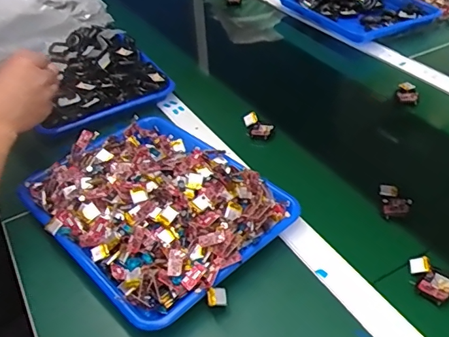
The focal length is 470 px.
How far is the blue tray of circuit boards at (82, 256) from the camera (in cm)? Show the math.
Opposite edges: (119, 312), (273, 184)
Real span ~ 26.6 cm
Span in pixels = sqrt((273 - 119)**2 + (312 - 184)**2) = 200 px
Depth = focal length * real span / span in pixels = 470 * 26.6 / 200 = 62.5 cm
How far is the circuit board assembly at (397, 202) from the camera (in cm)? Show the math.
Opposite edges: (388, 184), (388, 220)
Real span ~ 4.6 cm
Span in pixels = 220 - 184 = 36 px
Depth = focal length * real span / span in pixels = 470 * 4.6 / 36 = 60.1 cm
